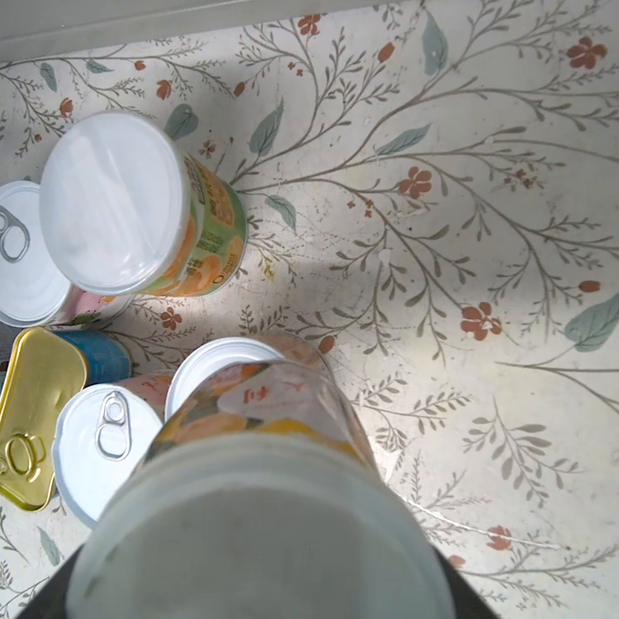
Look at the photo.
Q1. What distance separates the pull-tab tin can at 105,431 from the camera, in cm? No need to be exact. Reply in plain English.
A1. I'd say 22 centimeters.

